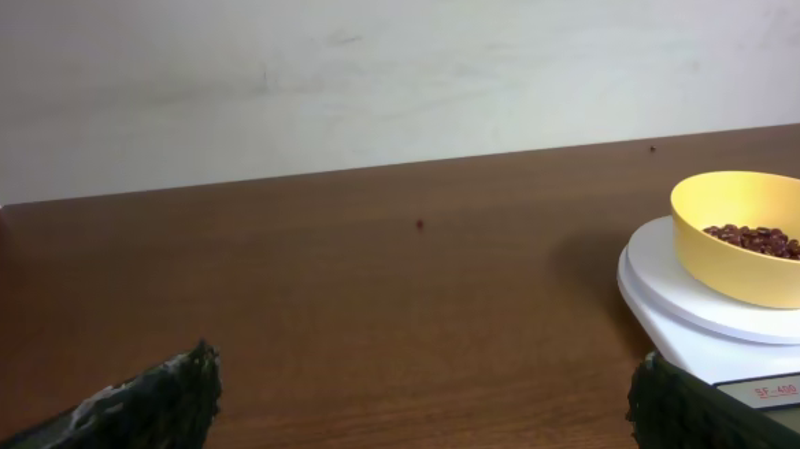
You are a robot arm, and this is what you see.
The bowl at (771, 236) lies at roughly 32.7 cm from the camera.
To line up with the bowl at (771, 236), the gripper must shift right.
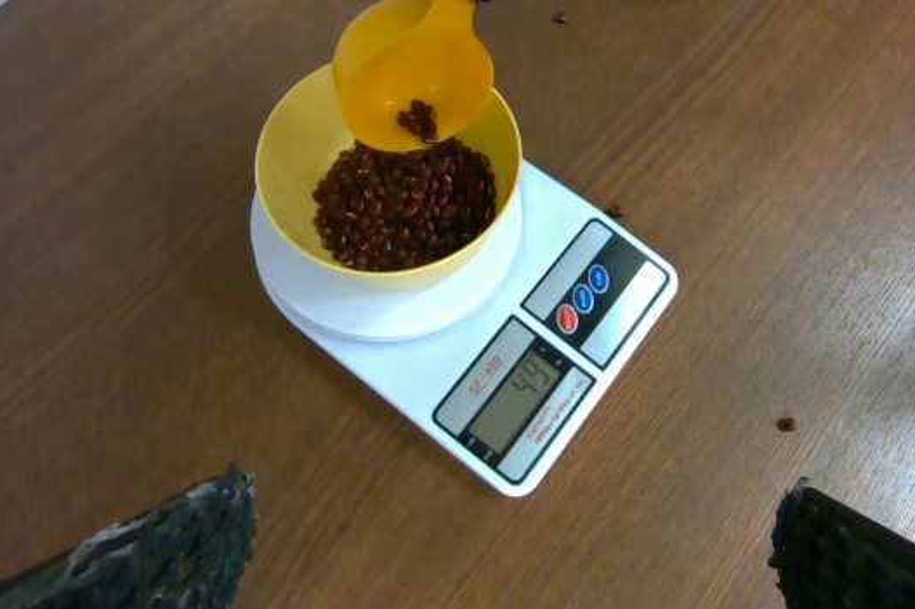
The scoop at (414, 72) lies at roughly 22.0 cm from the camera.
To line up with the scoop at (414, 72), the gripper must shift left.
